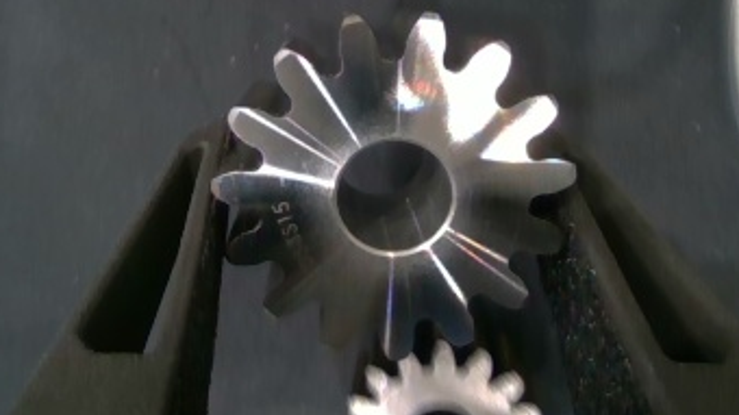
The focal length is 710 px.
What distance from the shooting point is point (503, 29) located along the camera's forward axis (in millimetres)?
158

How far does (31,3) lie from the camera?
0.536 feet

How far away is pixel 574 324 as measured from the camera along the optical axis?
0.098m

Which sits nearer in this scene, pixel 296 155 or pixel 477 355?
pixel 296 155

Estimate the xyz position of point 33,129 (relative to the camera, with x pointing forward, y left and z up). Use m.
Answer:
(0.171, 0.085, 0.020)

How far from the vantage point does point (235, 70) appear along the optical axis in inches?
6.46

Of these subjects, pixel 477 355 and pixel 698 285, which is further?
pixel 477 355

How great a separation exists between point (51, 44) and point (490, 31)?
10.5cm

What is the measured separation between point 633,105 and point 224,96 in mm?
94

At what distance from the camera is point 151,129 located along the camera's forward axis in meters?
0.169

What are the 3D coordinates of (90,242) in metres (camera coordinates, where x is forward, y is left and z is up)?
(0.177, 0.072, -0.009)

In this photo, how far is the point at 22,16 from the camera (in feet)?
0.539

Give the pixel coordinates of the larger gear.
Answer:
[396,190]

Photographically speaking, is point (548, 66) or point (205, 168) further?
point (548, 66)

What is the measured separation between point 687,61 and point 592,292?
0.088m

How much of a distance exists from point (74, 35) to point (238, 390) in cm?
9.8

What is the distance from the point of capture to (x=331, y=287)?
10.3 centimetres

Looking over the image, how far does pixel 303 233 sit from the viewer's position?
101 millimetres
